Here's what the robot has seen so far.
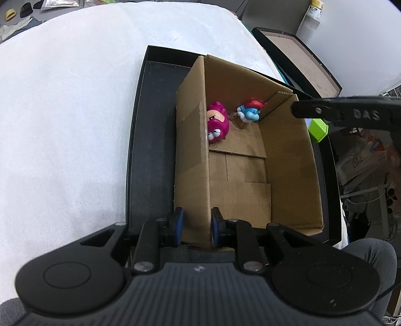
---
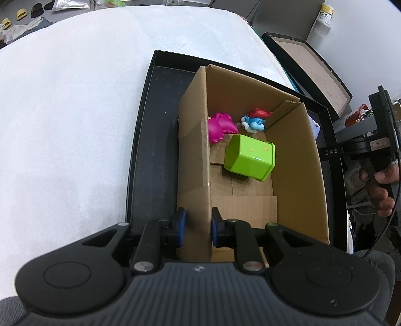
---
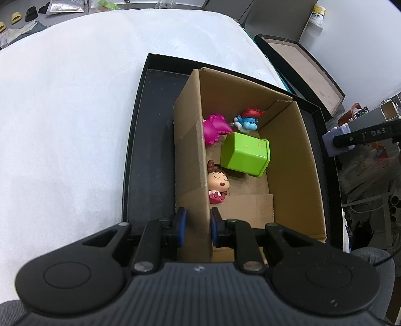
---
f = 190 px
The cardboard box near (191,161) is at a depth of 16.6 centimeters.
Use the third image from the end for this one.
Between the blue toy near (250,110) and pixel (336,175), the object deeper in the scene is pixel (336,175).
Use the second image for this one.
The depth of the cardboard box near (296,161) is 24.1 centimeters.
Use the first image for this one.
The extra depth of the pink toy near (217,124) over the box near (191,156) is 6.3 centimeters.
